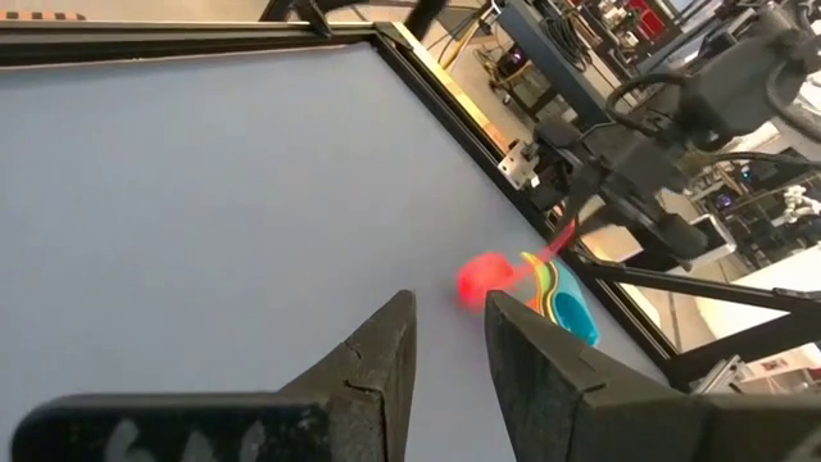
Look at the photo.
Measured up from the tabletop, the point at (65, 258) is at 0 millimeters.
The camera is 266 millimeters above the tabletop.
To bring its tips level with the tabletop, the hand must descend 198 millimeters.
